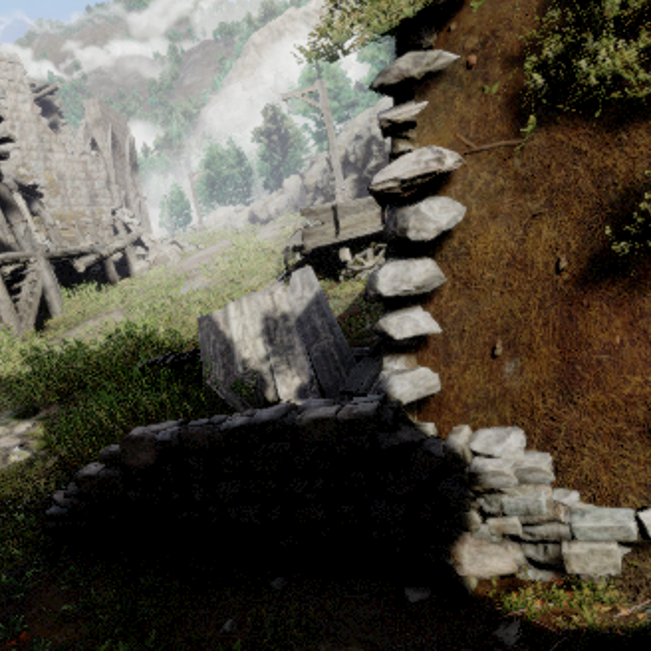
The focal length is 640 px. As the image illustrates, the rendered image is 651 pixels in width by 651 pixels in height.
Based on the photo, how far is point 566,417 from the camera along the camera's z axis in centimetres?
322

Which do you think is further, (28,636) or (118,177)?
(118,177)

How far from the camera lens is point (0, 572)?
3993 mm

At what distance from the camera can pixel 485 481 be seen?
3099 mm

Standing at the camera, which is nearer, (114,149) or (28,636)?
(28,636)

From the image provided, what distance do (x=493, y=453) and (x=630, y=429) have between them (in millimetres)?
569

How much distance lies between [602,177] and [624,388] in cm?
94

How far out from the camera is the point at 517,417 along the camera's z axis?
337cm

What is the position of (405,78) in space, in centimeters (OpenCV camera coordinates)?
(37, -121, 344)

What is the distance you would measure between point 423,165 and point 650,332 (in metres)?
1.26

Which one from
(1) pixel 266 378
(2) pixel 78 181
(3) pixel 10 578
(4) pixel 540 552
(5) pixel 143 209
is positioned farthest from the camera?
(5) pixel 143 209

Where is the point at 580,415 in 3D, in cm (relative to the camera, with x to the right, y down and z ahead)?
(116, 44, 318)

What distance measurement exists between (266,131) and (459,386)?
3002 inches

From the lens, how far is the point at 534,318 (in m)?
3.32

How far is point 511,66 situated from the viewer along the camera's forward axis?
3.38 meters

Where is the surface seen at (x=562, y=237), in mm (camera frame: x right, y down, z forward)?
(1064, -388, 3247)

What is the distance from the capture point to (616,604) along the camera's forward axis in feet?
9.51

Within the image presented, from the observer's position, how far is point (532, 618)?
2.90 metres

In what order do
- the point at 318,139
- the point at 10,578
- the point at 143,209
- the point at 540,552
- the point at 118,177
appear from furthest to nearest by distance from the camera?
the point at 318,139 → the point at 143,209 → the point at 118,177 → the point at 10,578 → the point at 540,552

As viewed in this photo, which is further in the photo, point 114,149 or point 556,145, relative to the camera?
point 114,149

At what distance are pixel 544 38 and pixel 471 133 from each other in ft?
1.61

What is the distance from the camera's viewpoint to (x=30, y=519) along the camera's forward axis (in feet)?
15.4

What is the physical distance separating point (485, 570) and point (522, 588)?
0.18m
